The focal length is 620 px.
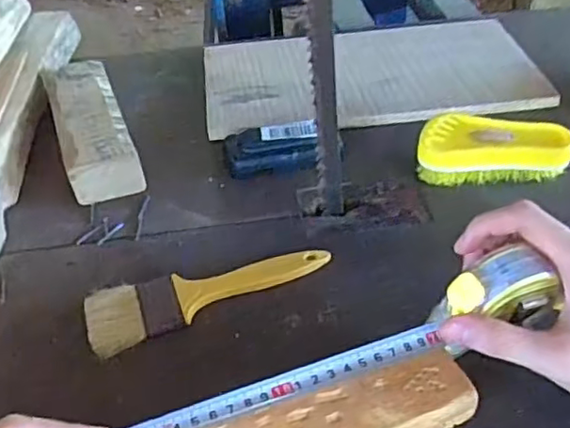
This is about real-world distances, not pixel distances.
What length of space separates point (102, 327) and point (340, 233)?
0.19 m

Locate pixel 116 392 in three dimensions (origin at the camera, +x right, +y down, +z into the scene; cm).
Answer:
(-10.5, 11.1, 38.4)

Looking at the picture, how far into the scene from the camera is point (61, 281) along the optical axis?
0.47m

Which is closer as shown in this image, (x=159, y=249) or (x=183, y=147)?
(x=159, y=249)

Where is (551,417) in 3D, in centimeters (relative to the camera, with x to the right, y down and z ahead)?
(15.4, 11.7, 35.6)

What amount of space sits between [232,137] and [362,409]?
0.30 metres

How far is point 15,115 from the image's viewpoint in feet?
1.91

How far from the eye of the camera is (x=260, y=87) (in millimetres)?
633

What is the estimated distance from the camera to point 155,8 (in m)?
2.43

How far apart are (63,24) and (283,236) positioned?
16.24 inches

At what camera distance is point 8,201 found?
532mm

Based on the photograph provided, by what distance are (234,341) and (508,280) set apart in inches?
7.16

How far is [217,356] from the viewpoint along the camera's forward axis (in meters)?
0.41

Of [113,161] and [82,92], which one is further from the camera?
[82,92]

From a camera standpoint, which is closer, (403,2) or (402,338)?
(402,338)

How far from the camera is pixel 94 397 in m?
0.38

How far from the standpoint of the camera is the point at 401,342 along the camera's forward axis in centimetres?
36.6

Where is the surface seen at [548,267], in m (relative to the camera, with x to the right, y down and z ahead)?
(0.148, 0.030, 0.345)

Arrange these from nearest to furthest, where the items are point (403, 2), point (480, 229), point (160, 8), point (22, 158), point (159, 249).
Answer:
point (480, 229) < point (159, 249) < point (22, 158) < point (403, 2) < point (160, 8)

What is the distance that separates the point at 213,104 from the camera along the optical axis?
0.61 m

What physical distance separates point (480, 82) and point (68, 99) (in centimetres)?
40.7

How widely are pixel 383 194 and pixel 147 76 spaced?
0.30m

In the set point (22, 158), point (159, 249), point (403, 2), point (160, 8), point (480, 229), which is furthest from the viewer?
point (160, 8)
